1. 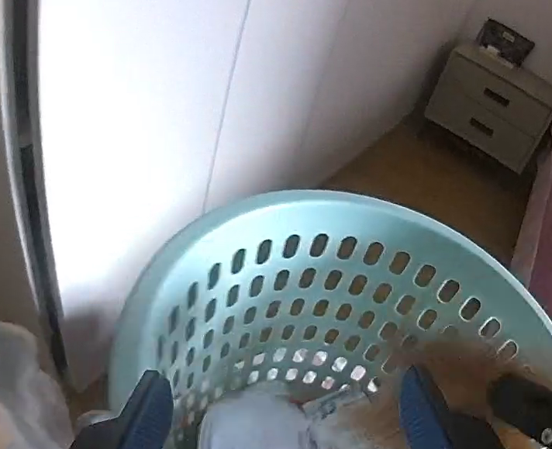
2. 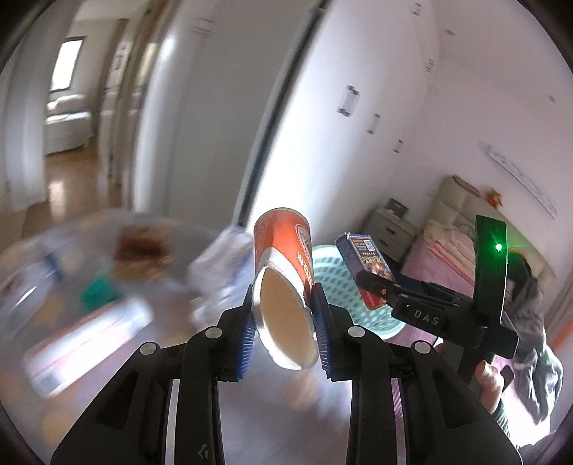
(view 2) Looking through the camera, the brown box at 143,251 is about 26.8cm away.
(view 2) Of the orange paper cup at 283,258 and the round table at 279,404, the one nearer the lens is the orange paper cup.
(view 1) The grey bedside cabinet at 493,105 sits 175.0cm from the camera.
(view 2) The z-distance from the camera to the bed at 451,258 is 131.2cm.
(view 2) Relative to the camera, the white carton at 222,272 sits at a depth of 26.9cm.
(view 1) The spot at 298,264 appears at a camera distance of 30.5cm.
